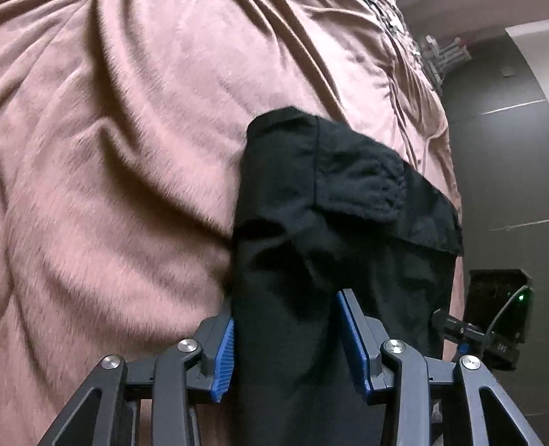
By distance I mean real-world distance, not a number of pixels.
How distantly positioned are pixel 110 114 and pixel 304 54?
0.165m

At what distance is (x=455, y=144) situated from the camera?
4.020ft

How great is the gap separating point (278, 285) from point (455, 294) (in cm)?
55.0

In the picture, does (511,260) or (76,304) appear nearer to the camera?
(76,304)

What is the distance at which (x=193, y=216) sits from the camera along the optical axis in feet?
0.338

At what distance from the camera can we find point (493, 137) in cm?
104.7

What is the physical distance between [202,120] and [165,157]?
0.034 metres

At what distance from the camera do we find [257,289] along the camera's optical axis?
99 mm

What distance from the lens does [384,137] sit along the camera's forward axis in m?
0.264

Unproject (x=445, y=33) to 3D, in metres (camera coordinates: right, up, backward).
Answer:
(0.998, 1.146, -1.020)

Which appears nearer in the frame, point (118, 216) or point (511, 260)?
point (118, 216)

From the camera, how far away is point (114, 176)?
3.33 inches

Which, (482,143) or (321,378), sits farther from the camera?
(482,143)

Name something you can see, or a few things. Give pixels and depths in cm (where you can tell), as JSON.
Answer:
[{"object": "grey floor", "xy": [523, 186]}, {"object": "pink-brown bedspread", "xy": [114, 143], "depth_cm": 8.4}, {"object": "black pants", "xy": [342, 237], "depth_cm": 11.4}]

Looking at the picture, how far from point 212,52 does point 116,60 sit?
0.061 m

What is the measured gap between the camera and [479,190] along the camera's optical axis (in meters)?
1.117

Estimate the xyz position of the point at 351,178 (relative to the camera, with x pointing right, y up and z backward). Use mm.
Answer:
(36, 21, -118)

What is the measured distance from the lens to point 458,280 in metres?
0.506
